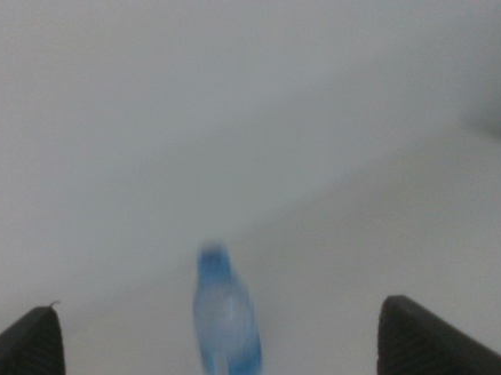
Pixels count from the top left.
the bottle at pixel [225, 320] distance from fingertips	0.383 m
